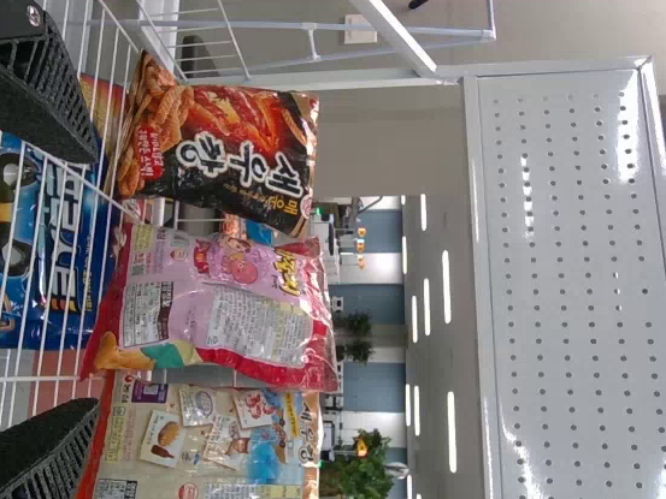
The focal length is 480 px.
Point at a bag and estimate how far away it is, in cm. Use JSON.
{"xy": [223, 300], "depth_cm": 40.7}
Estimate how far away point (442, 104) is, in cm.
163.5
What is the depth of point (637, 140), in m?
0.47
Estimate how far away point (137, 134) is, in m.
0.44
